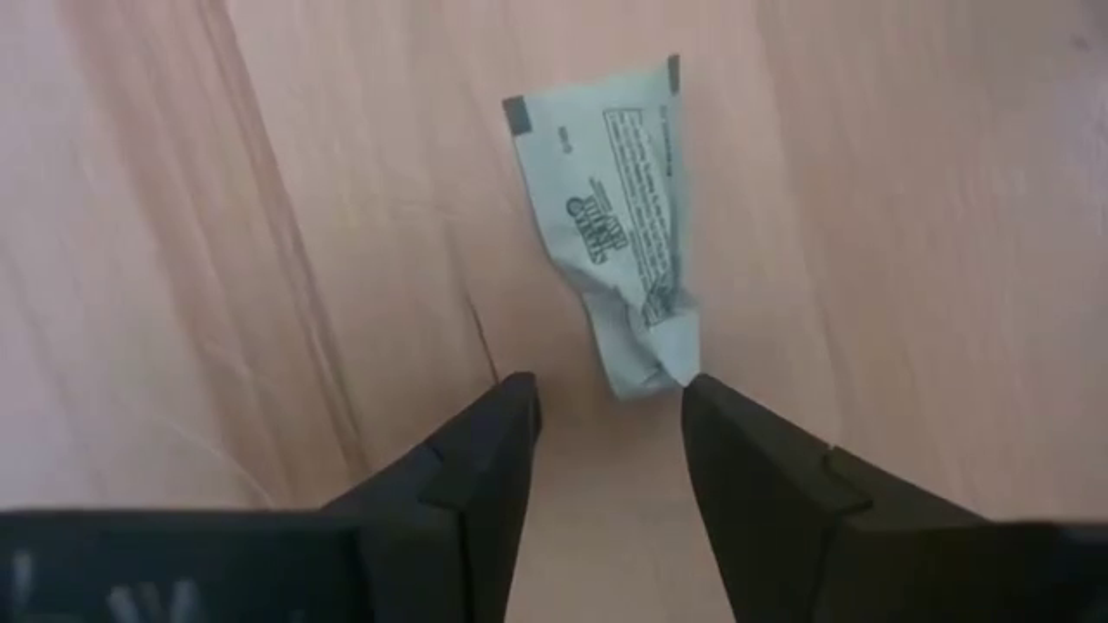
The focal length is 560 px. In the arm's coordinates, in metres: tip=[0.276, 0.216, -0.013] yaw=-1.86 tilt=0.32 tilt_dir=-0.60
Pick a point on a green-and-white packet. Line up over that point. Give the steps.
Green-and-white packet: pixel (617, 220)
Spot straight below the gripper: (606, 405)
Gap right in the image ≈ -0.001 m
Gap up in the image ≈ 0.035 m
Image right, in the arm's axes = (cos(yaw), sin(yaw)) = (cos(-1.86), sin(-1.86)) = (-0.285, -0.958)
Image up, in the arm's axes = (-sin(yaw), cos(yaw)) = (0.958, -0.285)
Move = gap right × image right + gap up × image up = -0.001 × (-0.285, -0.958) + 0.035 × (0.958, -0.285) = (0.034, -0.009) m
Goal = tip + move = (0.276, 0.216) + (0.034, -0.009) = (0.310, 0.207) m
Length of the move = √(0.034² + (-0.009)²) = 0.035 m
Lined up before the move (within 0.02 m)? 0.035 ≥ 0.02, so no
